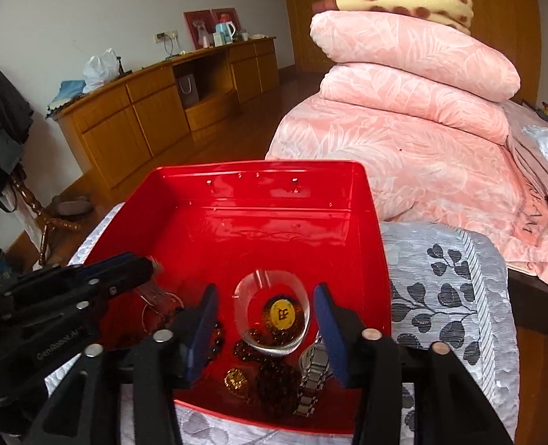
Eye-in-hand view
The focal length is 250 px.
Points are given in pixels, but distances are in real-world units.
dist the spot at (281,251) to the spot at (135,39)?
Around 218.4 cm
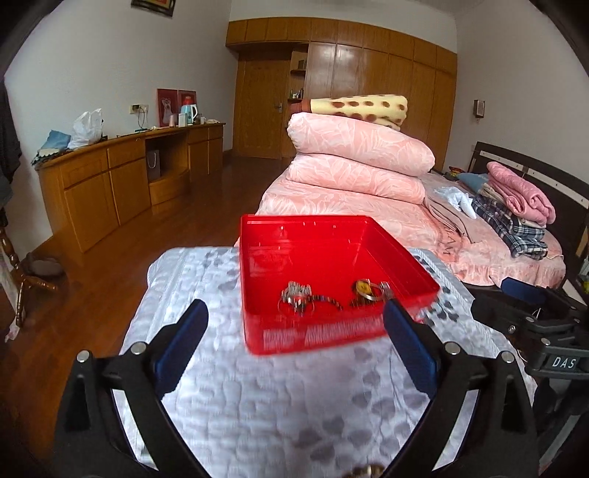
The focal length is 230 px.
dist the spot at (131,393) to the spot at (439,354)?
Around 10.3 cm
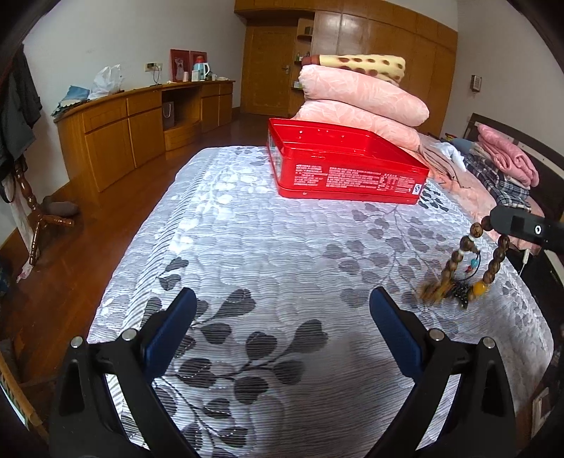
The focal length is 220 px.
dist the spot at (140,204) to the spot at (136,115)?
Around 72.4 cm
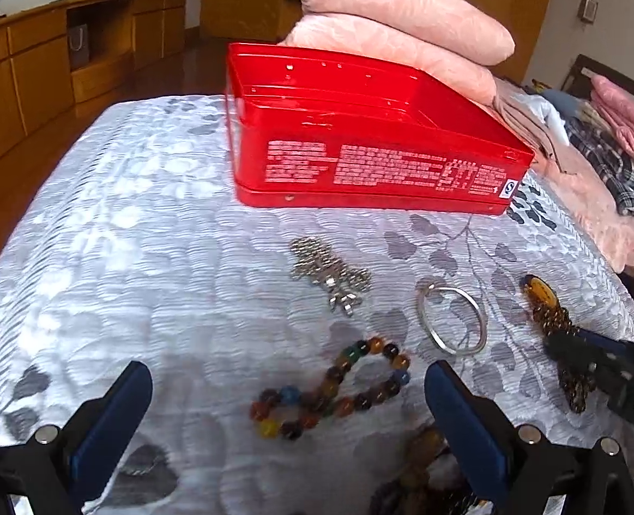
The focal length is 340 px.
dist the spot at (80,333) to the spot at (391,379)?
Around 14.7 cm
